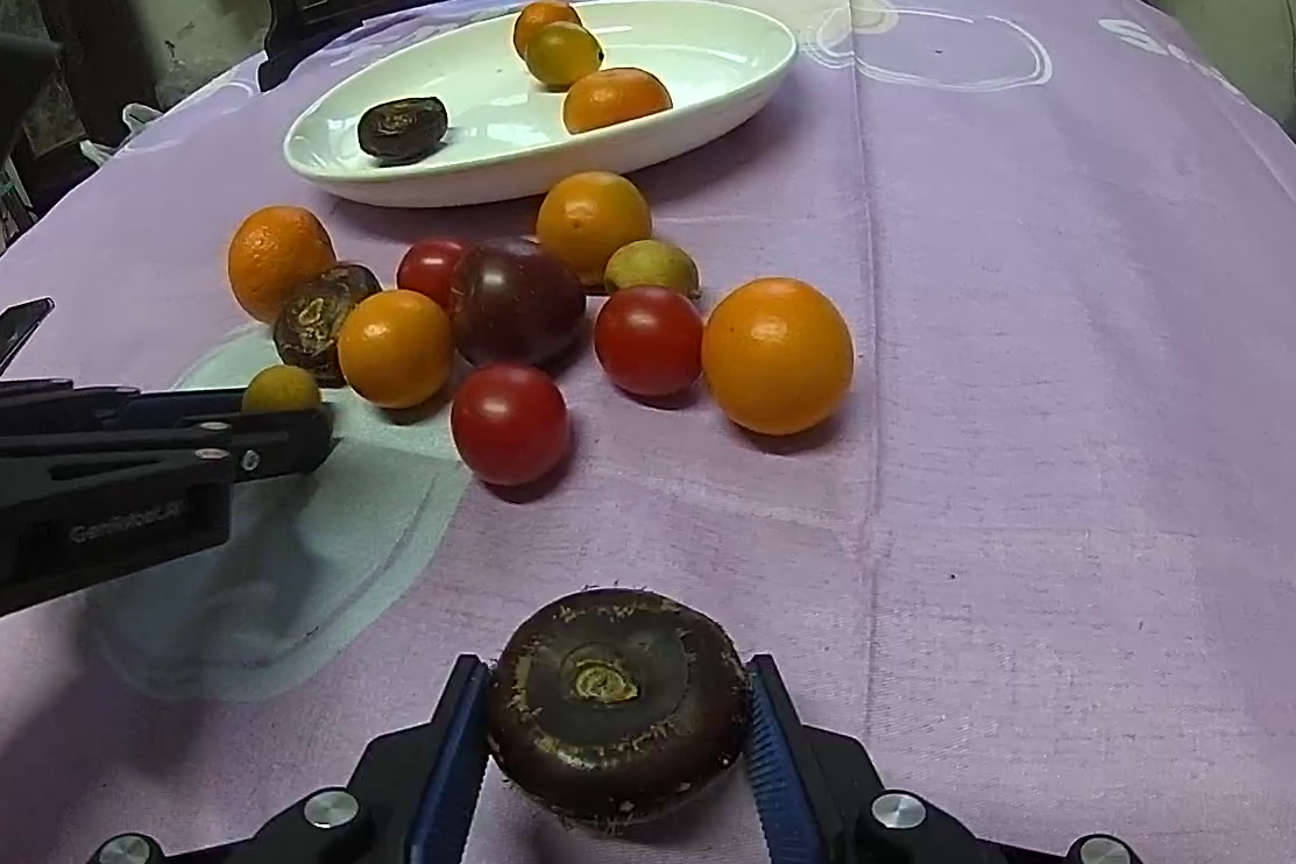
(1) Give me the depth of the white oval plate at pixel (x=720, y=59). Use centimetres. No need to be exact. Number only.
Solution: 33
(2) How far should the jaws open to grab the dark brown fruit at pixel (x=616, y=710), in centimetres? No need to be exact. Number only.
Solution: 4
(3) How far would I have to move to get from the white oval plate at pixel (x=720, y=59) to the dark brown fruit at pixel (x=616, y=710) in a straight line, in centimetres? No need to be exact. Number only.
Solution: 35
